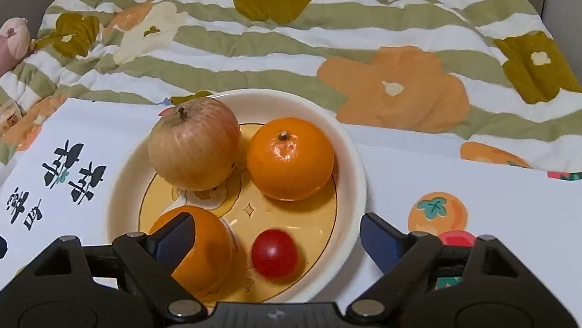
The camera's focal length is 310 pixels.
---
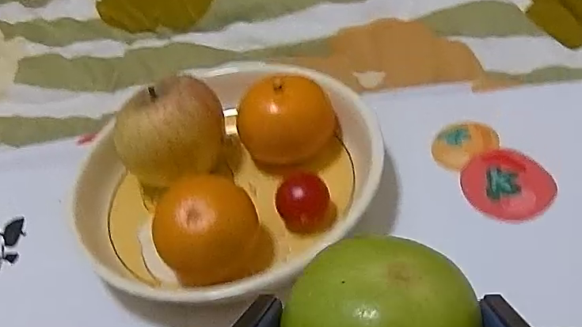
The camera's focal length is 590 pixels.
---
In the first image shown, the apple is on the left.
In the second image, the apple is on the right.
